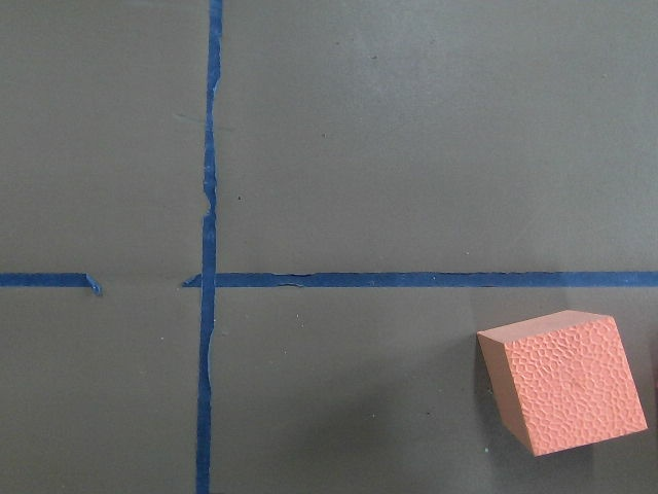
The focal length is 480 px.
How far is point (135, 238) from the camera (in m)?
0.34
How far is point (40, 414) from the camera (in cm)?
33.5
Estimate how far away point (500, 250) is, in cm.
31.6
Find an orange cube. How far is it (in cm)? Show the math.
Location: (565, 393)
Edges: (545, 316), (578, 444)
Size in pixels = √((578 - 545)² + (444 - 316)²) = 132 px
Actual size ≈ 7.5 cm
Depth = focal length · actual size / size in pixels = 480 · 7.5 / 132 = 27.3 cm
